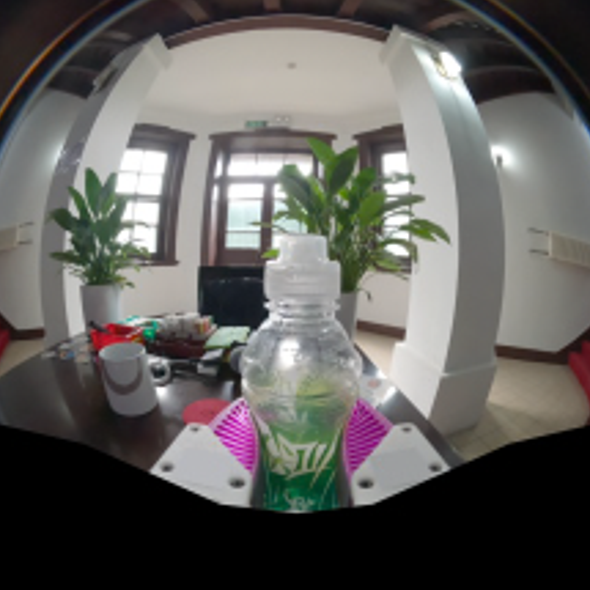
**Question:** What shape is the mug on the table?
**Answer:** Roughly cylindrical, with a side handle

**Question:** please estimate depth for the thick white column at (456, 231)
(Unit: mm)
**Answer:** 900

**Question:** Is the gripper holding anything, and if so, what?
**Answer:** Yes, a clear plastic bottle

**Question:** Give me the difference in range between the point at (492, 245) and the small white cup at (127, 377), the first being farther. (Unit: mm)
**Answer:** 636

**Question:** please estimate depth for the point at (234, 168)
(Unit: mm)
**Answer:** 3467

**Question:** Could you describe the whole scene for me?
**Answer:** A gripper with magenta ribbed fingers is in front of a dark table in a bright room with white walls and columns. The table is cluttered with various items, and leafy green plants in pots stand behind it. Dark-framed windows let in daylight at the back.

